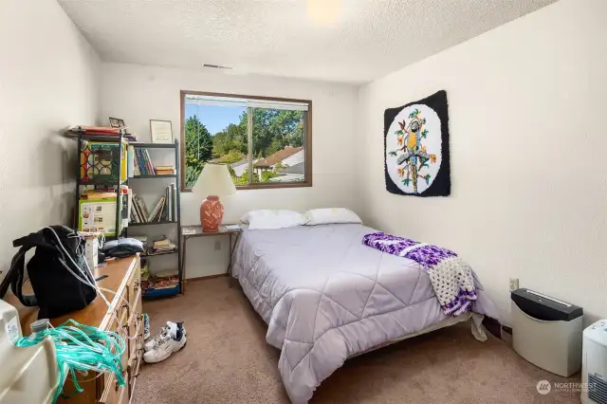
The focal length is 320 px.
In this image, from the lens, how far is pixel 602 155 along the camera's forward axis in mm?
1938

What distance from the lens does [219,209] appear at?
342 centimetres

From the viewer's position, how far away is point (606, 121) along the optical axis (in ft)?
6.26

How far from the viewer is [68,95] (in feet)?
7.40

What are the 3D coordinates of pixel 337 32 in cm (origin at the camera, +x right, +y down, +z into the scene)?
(27, -136, 255)

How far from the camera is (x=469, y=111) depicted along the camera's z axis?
279cm

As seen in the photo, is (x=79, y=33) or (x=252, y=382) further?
(x=79, y=33)

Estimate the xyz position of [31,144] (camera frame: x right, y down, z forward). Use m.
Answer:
(-1.47, -0.31, 1.72)

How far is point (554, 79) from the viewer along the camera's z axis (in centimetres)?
216

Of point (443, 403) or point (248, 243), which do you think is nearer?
point (443, 403)

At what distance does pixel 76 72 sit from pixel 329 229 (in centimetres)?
260

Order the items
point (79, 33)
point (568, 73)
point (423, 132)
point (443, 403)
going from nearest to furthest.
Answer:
point (443, 403) < point (568, 73) < point (79, 33) < point (423, 132)

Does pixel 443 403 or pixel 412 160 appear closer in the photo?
pixel 443 403

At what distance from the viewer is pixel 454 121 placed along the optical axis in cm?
293

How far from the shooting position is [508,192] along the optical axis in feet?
8.16

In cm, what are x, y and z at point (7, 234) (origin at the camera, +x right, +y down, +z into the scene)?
(-138, 15, 148)

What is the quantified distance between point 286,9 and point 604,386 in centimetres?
285

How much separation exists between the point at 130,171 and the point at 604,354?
3.46 meters

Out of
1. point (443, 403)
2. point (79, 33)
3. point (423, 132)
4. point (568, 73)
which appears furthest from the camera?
point (423, 132)

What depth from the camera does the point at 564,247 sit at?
2.13 m

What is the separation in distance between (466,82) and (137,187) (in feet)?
10.9

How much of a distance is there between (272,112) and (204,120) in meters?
0.85

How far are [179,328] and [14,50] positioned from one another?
1.89 meters
